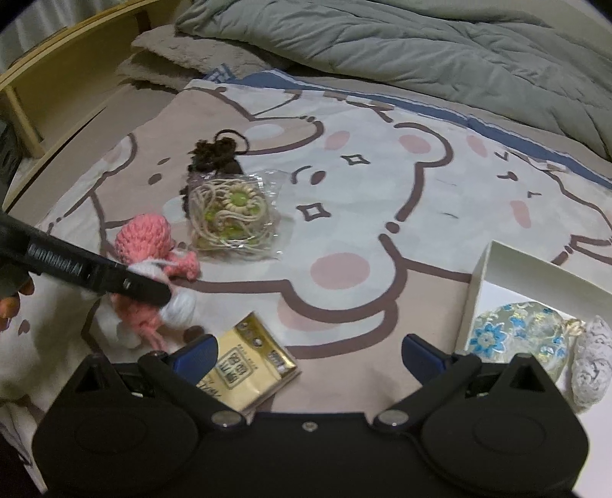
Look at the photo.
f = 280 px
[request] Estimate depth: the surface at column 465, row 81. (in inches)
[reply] 17.4 in.
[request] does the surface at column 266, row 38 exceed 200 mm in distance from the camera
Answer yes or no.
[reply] Yes.
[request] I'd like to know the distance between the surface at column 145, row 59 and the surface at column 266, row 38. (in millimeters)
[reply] 386 mm.
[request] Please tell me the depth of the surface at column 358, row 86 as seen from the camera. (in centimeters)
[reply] 50.9 cm.
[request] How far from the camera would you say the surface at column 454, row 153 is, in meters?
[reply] 0.336 m.
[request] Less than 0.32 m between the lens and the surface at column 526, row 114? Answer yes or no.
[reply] No.
